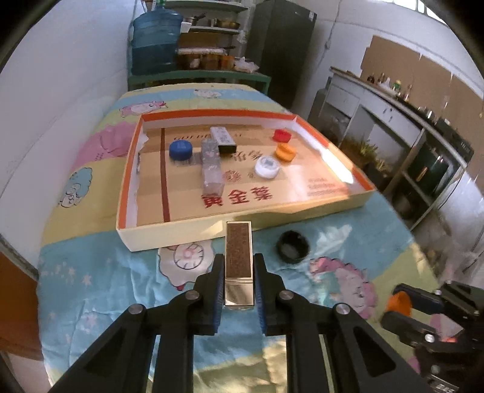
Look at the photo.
After a 180-degree roll of the camera about its lens axis, is the red cap near column 281, row 135 pictured to the right or left of the blue cap near column 180, row 149?

Left

If the robot clears objects from left to right in the image, which does it pick first, the red cap near column 281, row 135 or the blue cap near column 180, row 149?

The blue cap

